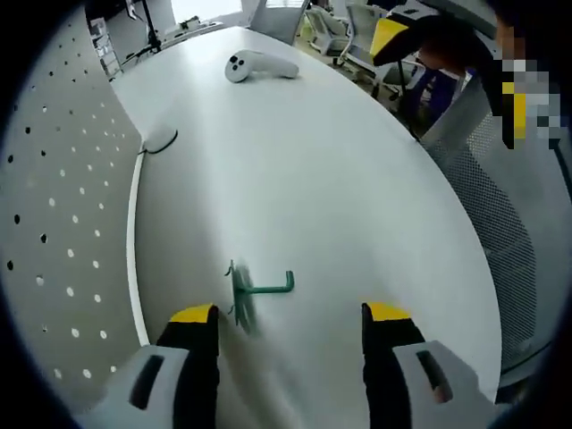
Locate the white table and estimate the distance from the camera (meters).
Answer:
(357, 197), 0.158 meters

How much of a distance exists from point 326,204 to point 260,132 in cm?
11.2

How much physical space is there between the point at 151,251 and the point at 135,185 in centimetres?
9.2

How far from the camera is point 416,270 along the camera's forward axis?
0.423ft

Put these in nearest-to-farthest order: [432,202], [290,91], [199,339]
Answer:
[199,339], [432,202], [290,91]

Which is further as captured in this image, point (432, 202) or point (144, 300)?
point (432, 202)

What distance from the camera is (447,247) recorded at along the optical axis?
0.136 m

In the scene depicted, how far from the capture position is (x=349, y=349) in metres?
0.106

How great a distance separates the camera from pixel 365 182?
0.542 ft

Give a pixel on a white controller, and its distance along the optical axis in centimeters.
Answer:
[259, 65], 23.7 centimeters

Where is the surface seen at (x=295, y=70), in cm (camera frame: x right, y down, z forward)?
(1.1, -24.8, 24.6)

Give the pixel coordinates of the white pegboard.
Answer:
(54,232)

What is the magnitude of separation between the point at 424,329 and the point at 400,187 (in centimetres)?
13.7

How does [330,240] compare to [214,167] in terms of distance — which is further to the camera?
[214,167]

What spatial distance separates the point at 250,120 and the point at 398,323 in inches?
9.45

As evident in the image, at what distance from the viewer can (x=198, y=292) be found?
0.124 meters

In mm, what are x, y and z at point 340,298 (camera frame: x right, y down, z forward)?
(37, 57, 123)

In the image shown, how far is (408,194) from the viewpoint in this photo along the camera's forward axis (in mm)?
161

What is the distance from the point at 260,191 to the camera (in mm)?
161

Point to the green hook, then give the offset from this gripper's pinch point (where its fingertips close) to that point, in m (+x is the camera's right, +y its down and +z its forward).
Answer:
(255, 290), offset (-0.020, -0.001, -0.003)

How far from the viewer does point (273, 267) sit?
0.133 m
